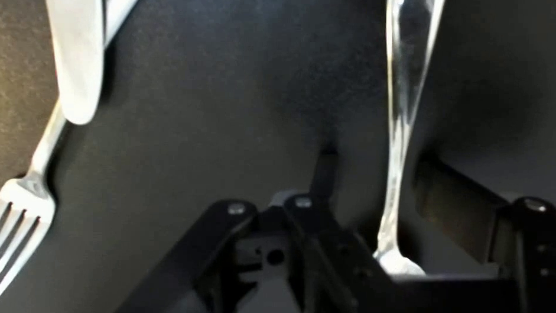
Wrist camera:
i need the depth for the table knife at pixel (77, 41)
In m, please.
0.154m
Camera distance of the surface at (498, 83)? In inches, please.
5.6in
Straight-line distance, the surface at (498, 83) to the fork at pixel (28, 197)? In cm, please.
19.6cm
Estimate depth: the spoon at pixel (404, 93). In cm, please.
14.7cm
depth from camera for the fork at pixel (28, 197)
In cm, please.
19.8cm
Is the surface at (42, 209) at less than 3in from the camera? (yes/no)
no
